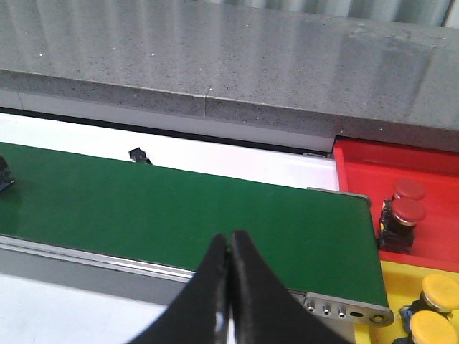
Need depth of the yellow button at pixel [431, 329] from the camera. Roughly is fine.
30 centimetres.
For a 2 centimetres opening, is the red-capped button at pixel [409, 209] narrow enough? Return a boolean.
False
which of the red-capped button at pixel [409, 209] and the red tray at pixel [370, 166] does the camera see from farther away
The red tray.
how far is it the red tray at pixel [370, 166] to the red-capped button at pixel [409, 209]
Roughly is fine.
19 centimetres.
